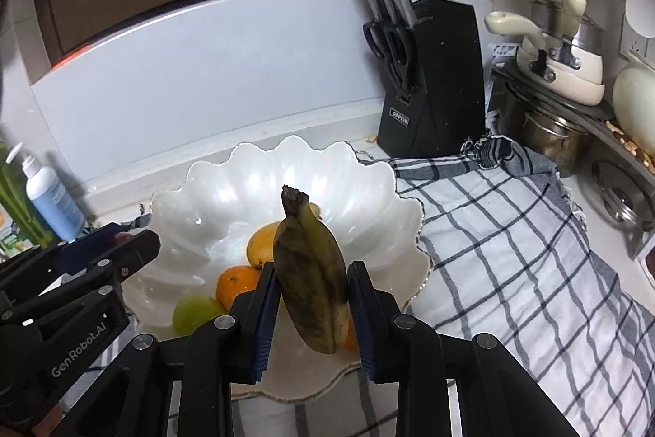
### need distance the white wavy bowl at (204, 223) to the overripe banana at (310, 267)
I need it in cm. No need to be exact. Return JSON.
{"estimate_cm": 25}

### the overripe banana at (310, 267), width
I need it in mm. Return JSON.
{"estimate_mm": 27}

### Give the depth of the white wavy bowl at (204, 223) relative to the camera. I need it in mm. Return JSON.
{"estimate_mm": 312}

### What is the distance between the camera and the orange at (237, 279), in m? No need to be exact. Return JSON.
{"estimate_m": 0.22}

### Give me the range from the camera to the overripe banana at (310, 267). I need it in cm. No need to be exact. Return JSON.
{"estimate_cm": 10}

